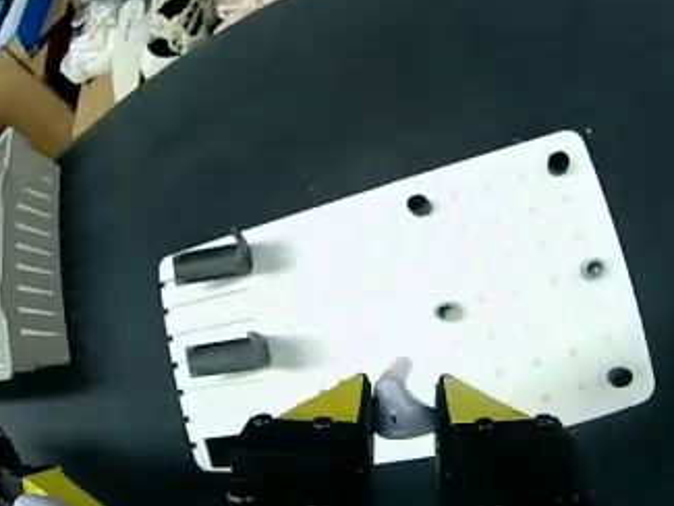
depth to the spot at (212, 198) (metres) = 0.313
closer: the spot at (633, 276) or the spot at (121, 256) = spot at (633, 276)
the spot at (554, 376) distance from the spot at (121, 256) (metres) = 0.339
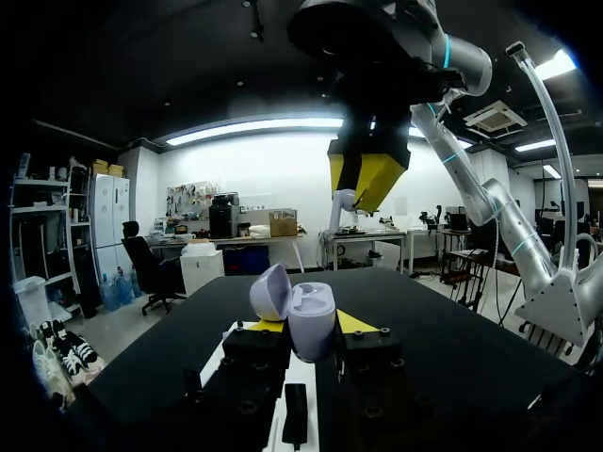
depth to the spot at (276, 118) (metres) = 2.502
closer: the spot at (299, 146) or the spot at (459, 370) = spot at (459, 370)
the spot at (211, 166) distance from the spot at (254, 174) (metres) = 0.851
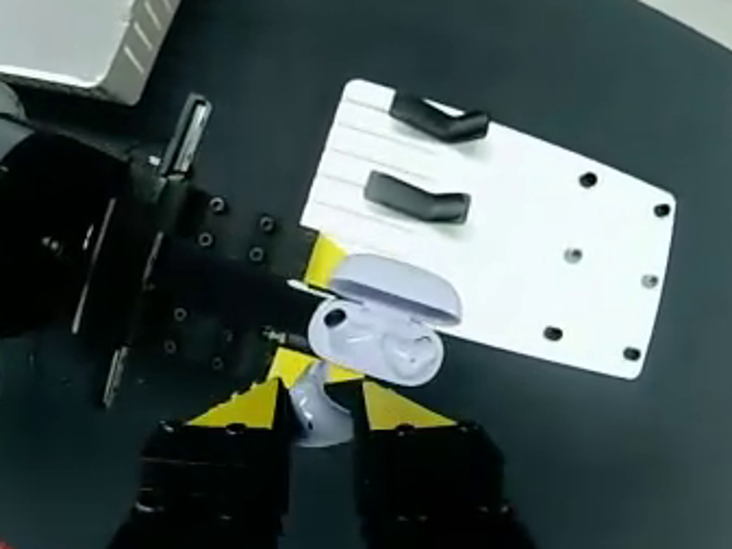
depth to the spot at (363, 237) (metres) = 0.321
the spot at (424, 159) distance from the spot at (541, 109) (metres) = 0.113
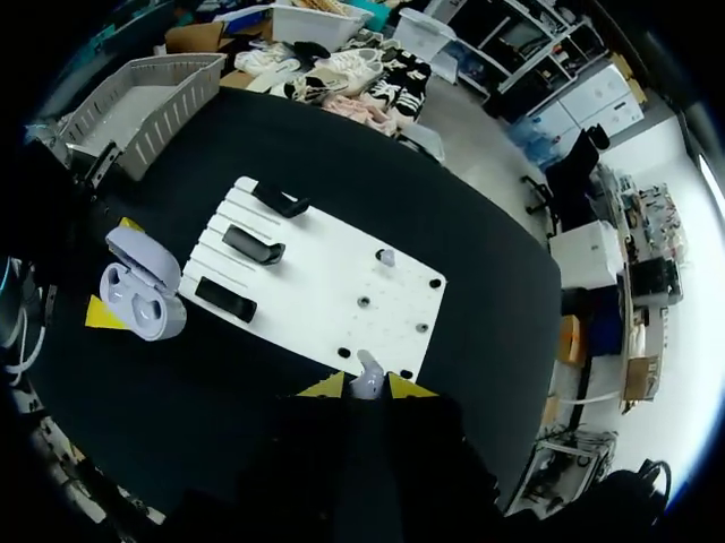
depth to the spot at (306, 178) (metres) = 0.280
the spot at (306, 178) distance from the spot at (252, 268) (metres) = 0.136
